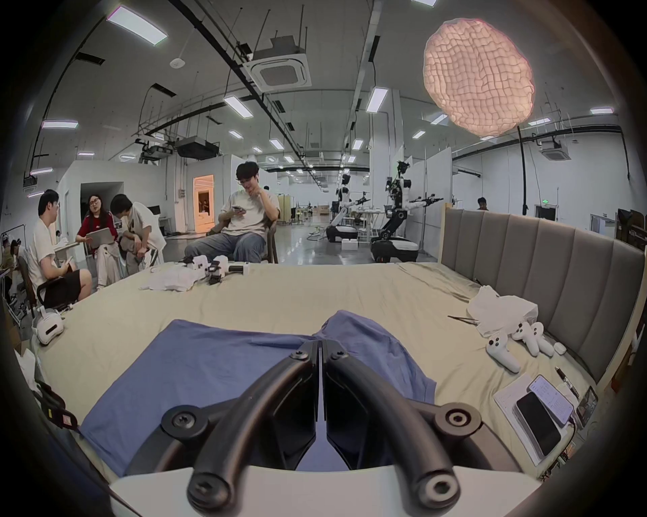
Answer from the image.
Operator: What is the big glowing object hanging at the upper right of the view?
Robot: It is a rounded hanging lamp with a textured, pinkish shade.
Operator: By what amount is the spot at pixel (452, 124) deeper than the spot at pixel (284, 386)? Round it. Tell me briefly.
Robot: That's about 16 ft.
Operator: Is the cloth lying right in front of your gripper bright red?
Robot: No, the cloth in front of your gripper is blue.
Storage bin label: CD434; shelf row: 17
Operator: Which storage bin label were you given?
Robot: The storage bin label is CD434.
Operator: how far away is the spot at pixel (226, 269) from the camera in this shot
Round it. Tell me briefly.
Robot: It's 3 ft away.
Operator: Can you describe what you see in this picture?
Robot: Your dark gripper is over a bed with a pale sheet and several items on it, while people sit nearby and robots stand further back in a large, brightly lit room.
